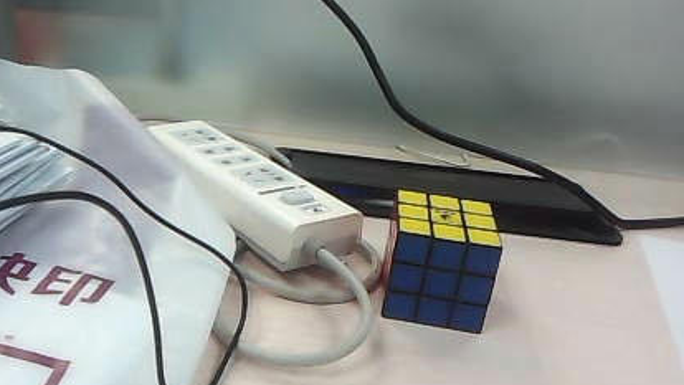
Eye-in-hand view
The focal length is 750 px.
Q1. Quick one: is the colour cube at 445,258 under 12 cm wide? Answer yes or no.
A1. yes

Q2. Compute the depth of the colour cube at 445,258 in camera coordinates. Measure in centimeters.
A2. About 41.6 cm.

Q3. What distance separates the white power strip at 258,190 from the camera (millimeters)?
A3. Depth: 482 mm.

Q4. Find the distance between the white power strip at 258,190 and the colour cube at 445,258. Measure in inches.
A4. My estimate is 5.0 in.

